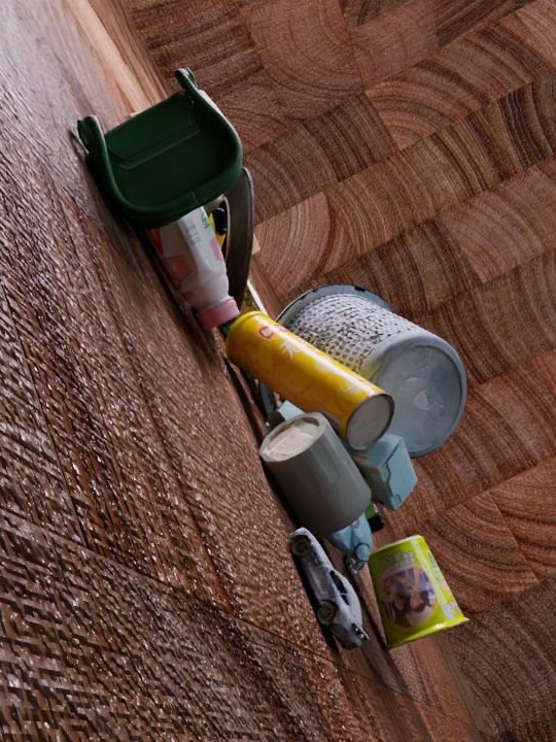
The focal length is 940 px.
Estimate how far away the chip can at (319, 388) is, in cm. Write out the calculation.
Opposite edges: (231, 322), (386, 433)
Physical size across the view ≈ 21.2 cm
Apparent size = sqrt((386 - 231)^2 + (433 - 322)^2) = 191 px
Distance from the camera = focal length * physical size / apparent size = 940 * 21.2 / 191 = 104.3 cm
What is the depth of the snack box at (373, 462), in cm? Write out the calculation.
Opposite edges: (287, 400), (412, 490)
Physical size across the view ≈ 17.6 cm
Apparent size = sqrt((412 - 287)^2 + (490 - 400)^2) = 154 px
Distance from the camera = focal length * physical size / apparent size = 940 * 17.6 / 154 = 107.4 cm
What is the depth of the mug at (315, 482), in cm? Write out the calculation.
Opposite edges: (284, 421), (346, 526)
Physical size across the view ≈ 13.0 cm
Apparent size = sqrt((346 - 284)^2 + (526 - 421)^2) = 122 px
Distance from the camera = focal length * physical size / apparent size = 940 * 13.0 / 122 = 100.2 cm
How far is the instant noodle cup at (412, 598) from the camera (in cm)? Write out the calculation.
Opposite edges: (397, 540), (430, 634)
Physical size across the view ≈ 12.8 cm
Apparent size = sqrt((430 - 397)^2 + (634 - 540)^2) = 100 px
Distance from the camera = focal length * physical size / apparent size = 940 * 12.8 / 100 = 120.3 cm
